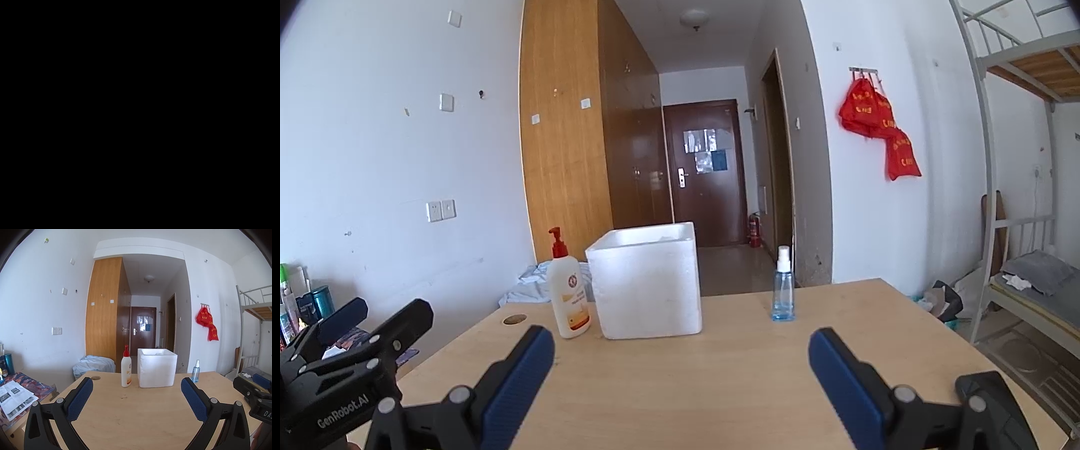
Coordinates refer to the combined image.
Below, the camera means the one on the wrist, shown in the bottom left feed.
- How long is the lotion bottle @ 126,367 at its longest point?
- 19.9 centimetres
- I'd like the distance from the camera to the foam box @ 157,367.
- 45.5 centimetres
